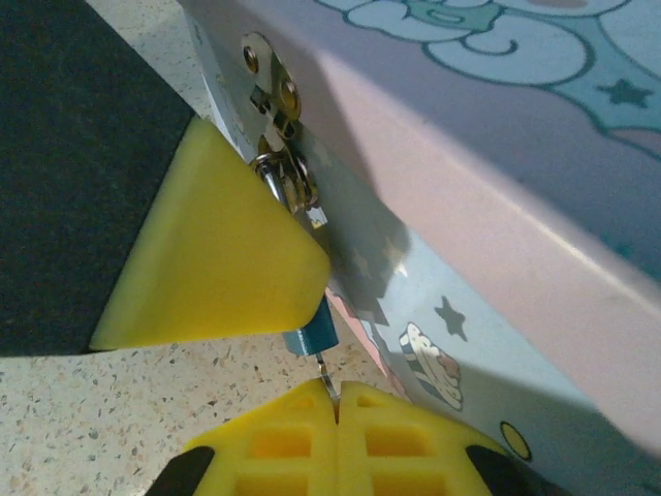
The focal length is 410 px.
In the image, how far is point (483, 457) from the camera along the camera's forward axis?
2.37 inches

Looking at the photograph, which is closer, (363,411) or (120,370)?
(363,411)

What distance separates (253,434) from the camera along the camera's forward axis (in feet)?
0.229

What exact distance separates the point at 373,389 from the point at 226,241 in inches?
1.81

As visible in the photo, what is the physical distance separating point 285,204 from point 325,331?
0.027 m

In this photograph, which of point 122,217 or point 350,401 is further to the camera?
point 350,401

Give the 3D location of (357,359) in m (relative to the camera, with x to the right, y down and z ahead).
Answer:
(0.009, 0.037, 0.138)

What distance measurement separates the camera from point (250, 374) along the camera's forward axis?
0.479 ft

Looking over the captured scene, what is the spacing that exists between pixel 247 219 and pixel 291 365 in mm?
93

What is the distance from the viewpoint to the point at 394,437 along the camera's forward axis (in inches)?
2.84

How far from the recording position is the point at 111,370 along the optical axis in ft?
0.535

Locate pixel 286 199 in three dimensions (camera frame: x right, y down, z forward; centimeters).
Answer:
(-0.9, -1.1, 8.4)

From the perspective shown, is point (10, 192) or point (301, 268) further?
point (301, 268)

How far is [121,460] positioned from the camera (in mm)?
142

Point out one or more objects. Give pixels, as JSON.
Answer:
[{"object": "metal hasp", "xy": [271, 78]}]

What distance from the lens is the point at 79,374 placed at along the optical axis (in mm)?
166

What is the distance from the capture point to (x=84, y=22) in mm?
49

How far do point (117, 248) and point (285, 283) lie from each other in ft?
0.091
